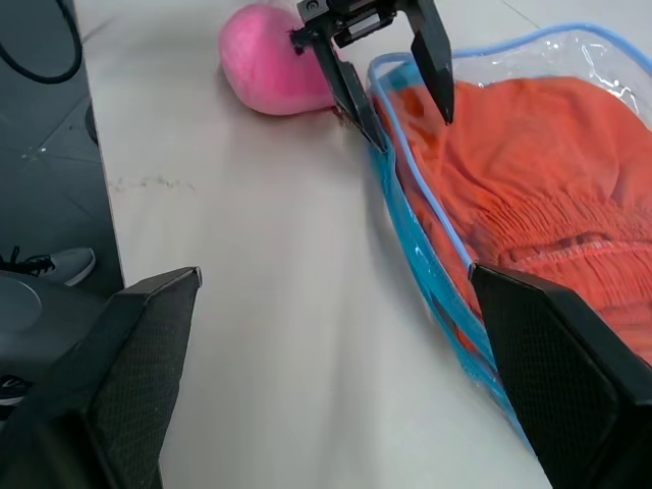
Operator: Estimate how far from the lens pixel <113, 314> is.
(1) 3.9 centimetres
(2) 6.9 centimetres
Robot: (2)
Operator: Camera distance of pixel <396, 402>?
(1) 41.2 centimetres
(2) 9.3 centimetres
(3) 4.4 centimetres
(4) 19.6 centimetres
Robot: (4)
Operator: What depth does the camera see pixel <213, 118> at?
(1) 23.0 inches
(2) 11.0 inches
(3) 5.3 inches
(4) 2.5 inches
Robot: (2)
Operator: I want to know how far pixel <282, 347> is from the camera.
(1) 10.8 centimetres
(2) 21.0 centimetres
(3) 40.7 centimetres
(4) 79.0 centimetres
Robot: (2)
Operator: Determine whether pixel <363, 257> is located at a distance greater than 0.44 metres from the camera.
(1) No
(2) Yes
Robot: (1)
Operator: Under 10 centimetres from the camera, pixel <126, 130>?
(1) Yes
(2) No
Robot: (2)
